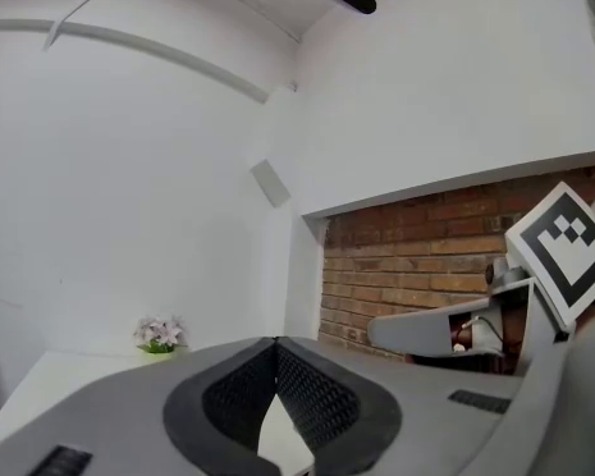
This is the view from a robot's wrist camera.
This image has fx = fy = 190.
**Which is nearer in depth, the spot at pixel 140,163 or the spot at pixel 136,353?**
The spot at pixel 136,353 is nearer.

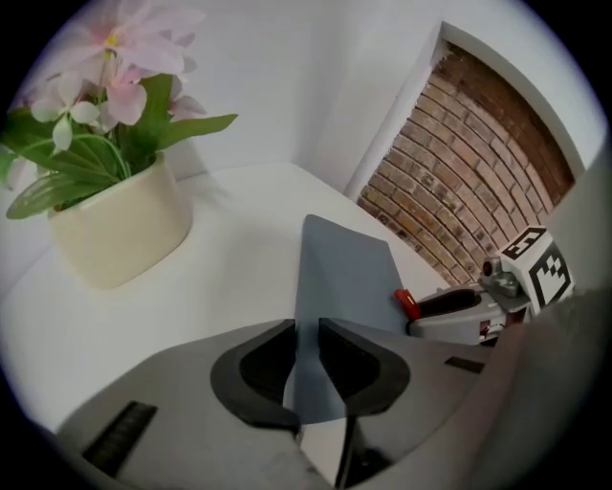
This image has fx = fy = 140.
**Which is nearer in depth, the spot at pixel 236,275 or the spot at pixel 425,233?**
The spot at pixel 236,275 is nearer.

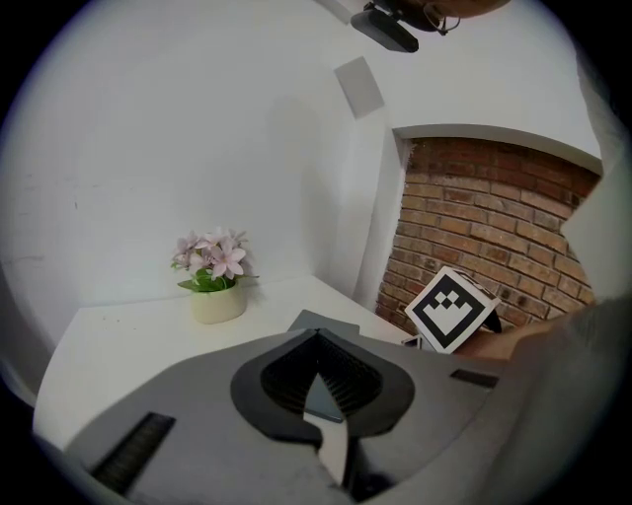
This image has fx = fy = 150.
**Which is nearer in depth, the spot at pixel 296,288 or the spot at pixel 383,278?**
The spot at pixel 296,288 is nearer.

